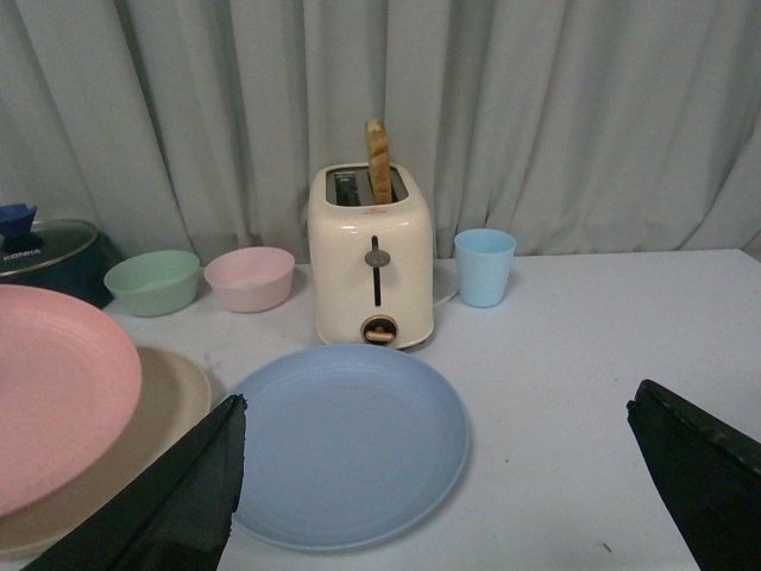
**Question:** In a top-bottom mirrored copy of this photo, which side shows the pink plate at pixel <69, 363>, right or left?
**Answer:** left

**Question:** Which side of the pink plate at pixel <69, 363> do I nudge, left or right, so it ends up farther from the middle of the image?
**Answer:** right

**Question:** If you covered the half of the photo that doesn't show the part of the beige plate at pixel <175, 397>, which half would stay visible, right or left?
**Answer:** left

